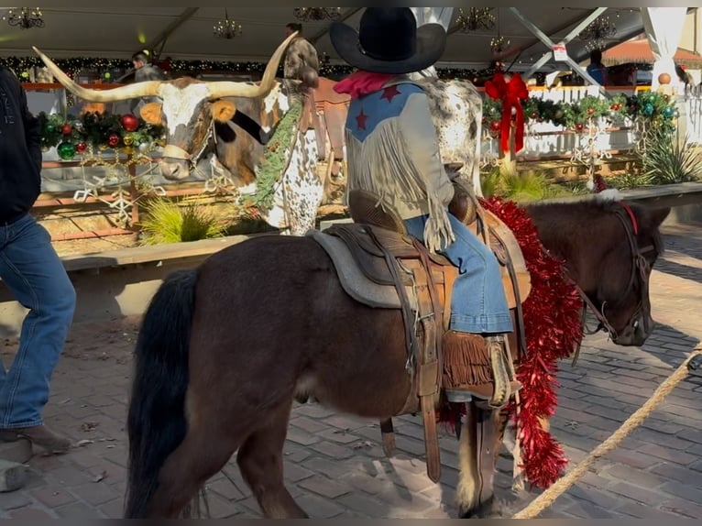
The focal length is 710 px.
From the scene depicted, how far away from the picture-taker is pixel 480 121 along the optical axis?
9.52 meters

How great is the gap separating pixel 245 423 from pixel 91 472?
77.9 inches

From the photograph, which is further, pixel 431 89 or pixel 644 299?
pixel 431 89

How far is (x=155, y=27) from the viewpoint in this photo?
557 inches

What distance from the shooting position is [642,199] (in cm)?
1143

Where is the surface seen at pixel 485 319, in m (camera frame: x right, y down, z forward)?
(0.57, 0.24, 3.02)

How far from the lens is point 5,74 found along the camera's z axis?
3.91 meters

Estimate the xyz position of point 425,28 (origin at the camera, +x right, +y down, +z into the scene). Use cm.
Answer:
(34, -108, 327)

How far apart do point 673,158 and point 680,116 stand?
110 centimetres

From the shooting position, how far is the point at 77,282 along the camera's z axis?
274 inches

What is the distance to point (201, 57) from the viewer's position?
15703mm

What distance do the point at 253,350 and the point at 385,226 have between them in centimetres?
90

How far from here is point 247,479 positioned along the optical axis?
123 inches

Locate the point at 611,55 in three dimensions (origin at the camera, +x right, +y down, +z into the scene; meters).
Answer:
(9.54, -7.59, 25.91)

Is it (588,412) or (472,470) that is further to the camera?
(588,412)

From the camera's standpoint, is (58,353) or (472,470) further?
(58,353)

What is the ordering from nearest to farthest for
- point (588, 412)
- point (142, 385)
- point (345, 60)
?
point (142, 385) → point (345, 60) → point (588, 412)

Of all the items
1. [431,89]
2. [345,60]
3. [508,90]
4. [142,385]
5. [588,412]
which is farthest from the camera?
[508,90]

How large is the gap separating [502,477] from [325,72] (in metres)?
13.6

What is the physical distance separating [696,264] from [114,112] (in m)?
8.04

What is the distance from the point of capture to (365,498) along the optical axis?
12.4ft

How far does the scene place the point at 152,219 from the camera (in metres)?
8.27

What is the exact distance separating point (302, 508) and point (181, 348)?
4.74 ft
